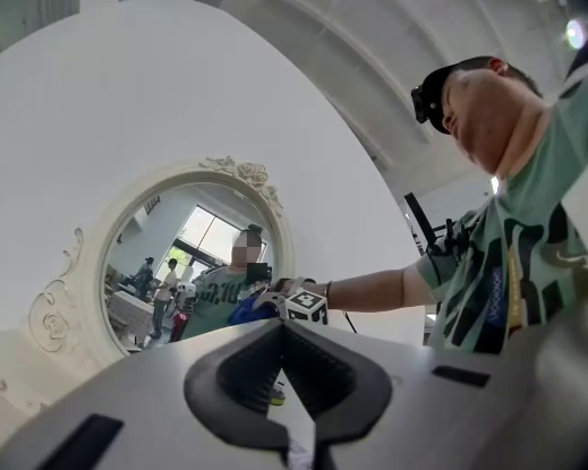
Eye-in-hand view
Judging by eye, the spot at pixel (395,191) is 4.769 m from the camera.
Relative to the camera, the spot at pixel (331,278) sits at a depth of 0.646 m.
In camera coordinates, the spot at pixel (351,296) has a depth of 0.366 m.
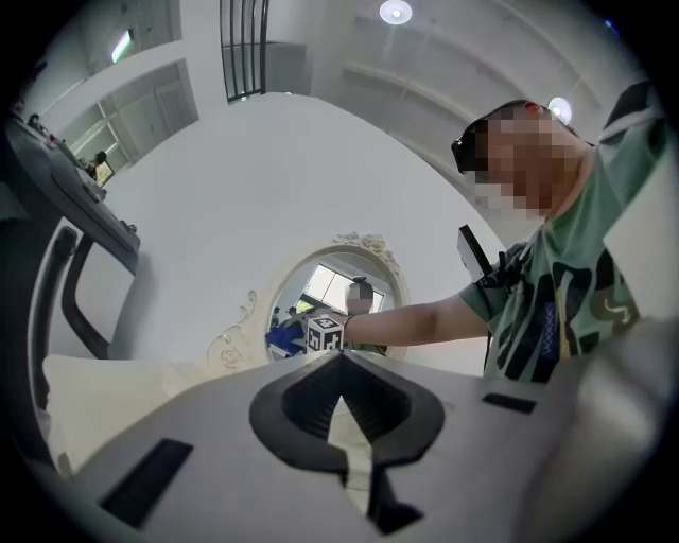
Judging by eye, the spot at pixel (386,386) is 0.066 m from the camera.
Relative to the camera, the spot at pixel (216,368) sits at a depth of 0.385 m.
In camera coordinates, the spot at pixel (262,212) has a depth of 0.626 m.
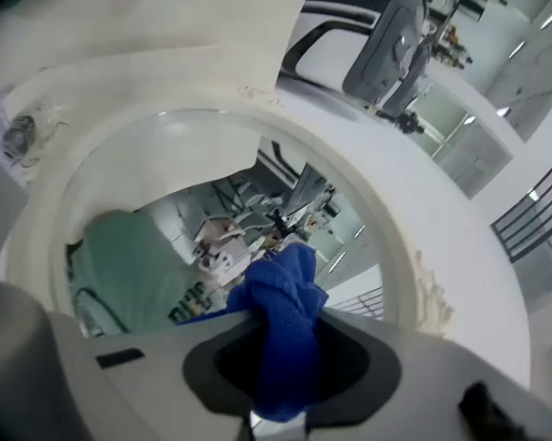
Judging by eye, the spot at pixel (222,164) is 0.770 m from the camera.
Relative to the camera, the spot at pixel (371,230) sits at a depth of 0.245 m.
In camera coordinates, the spot at pixel (354,171) has a depth of 0.285 m.
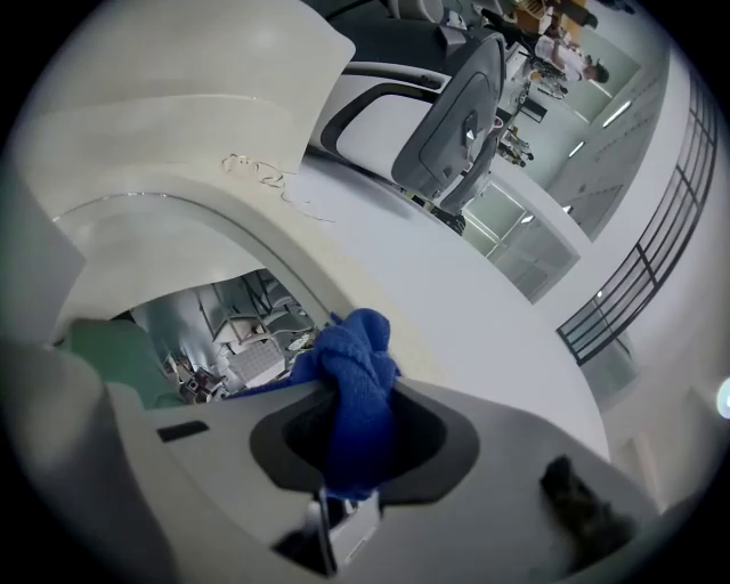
Judging by eye, the spot at pixel (264,274) is 1.300 m from the camera.
Relative to the camera, the spot at pixel (302,411) sits at a depth of 0.064 m.
In camera coordinates, the spot at pixel (323,137) has a depth of 0.549 m.
